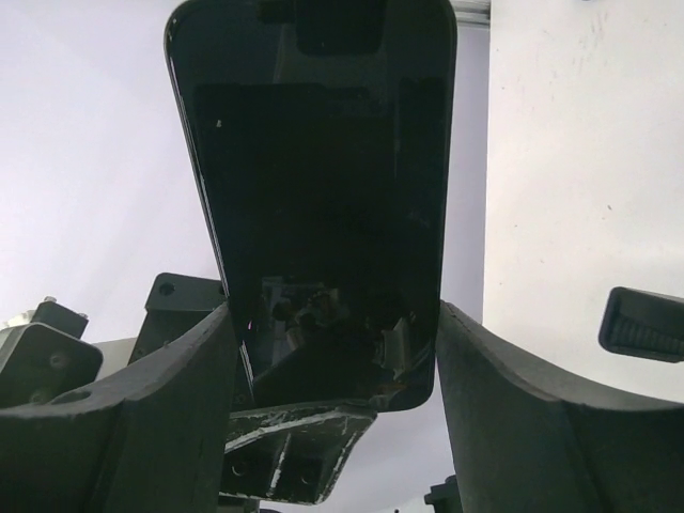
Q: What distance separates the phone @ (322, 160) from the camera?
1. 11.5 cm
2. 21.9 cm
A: 1.
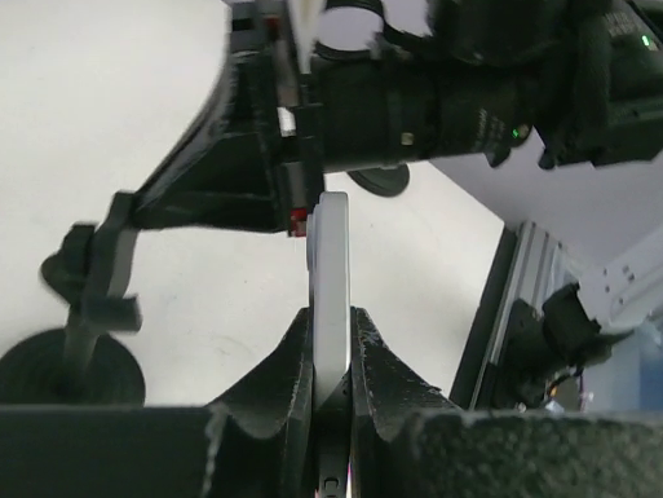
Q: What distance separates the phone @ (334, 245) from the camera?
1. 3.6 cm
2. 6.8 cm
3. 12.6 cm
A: 3.
